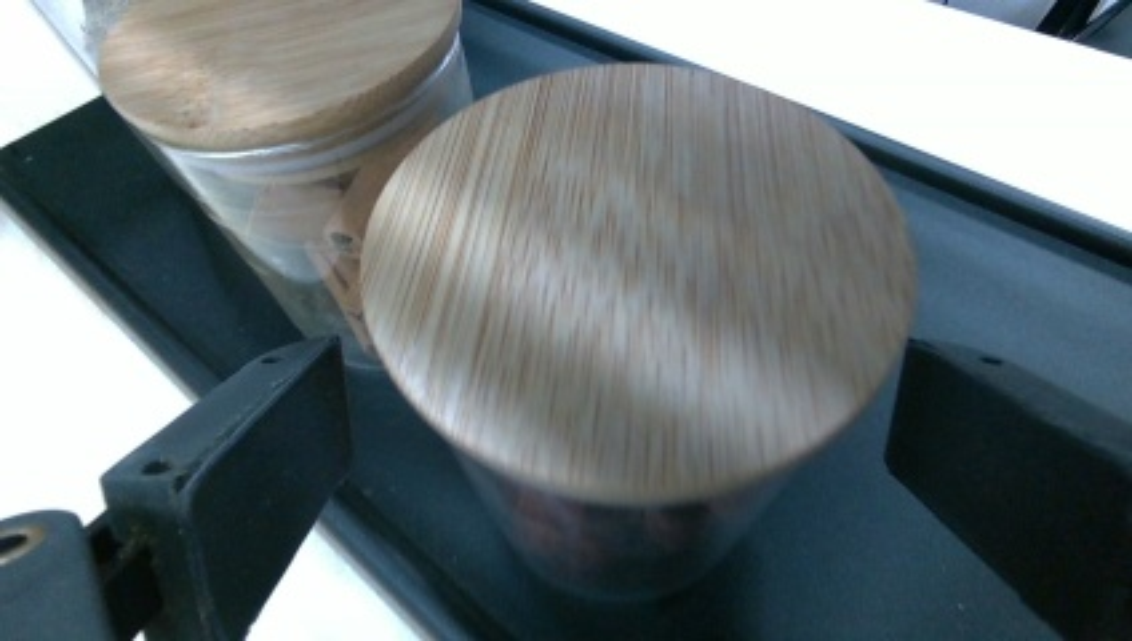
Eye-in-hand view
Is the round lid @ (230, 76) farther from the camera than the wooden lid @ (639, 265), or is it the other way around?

The round lid

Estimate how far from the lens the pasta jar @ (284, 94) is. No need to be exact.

~4 in

